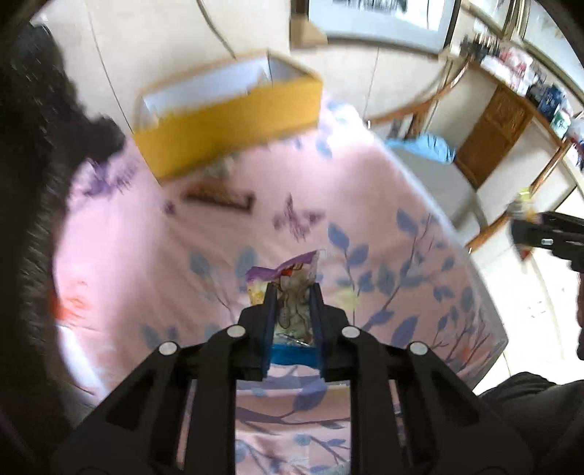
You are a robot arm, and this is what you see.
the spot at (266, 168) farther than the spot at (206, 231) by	5.9 centimeters.
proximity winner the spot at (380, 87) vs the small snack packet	The small snack packet.
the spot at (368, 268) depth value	26.3 centimeters.
